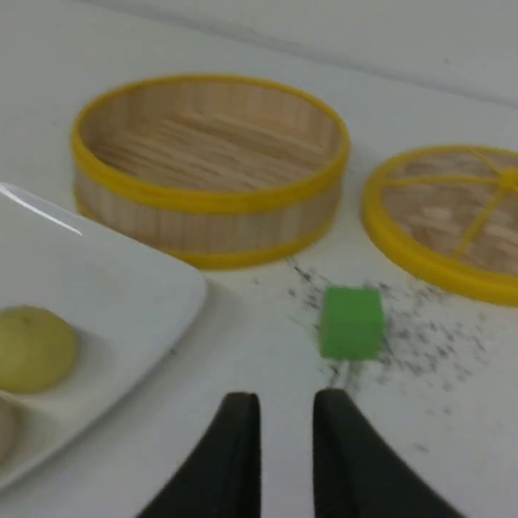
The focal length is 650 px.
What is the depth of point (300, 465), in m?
0.349
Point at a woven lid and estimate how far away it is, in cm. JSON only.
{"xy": [500, 222], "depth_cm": 49.6}
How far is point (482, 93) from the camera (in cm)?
76.6
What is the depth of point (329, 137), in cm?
56.0
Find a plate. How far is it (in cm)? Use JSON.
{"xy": [73, 252], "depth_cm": 47.2}
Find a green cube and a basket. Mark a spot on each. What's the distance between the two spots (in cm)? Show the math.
Green cube: at (350, 323), depth ≈ 39.6 cm
Basket: at (210, 215), depth ≈ 44.6 cm
Gap in the image plane ≈ 11.3 cm
Depth gap = 44.6 - 39.6 = 5.0 cm
Straight-line distance = √(gap in the image plane² + depth gap²) = √(11.3² + 5.0²) = 12.4 cm
